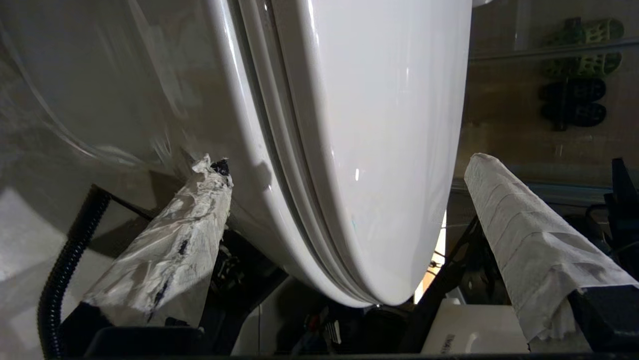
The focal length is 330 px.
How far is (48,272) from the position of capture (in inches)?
17.94

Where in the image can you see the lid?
(379, 150)

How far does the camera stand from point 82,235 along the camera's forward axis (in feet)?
1.556

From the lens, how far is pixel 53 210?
0.461m

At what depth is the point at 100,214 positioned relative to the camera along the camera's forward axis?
1.624ft

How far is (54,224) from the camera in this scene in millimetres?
461

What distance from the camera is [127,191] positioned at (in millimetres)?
542
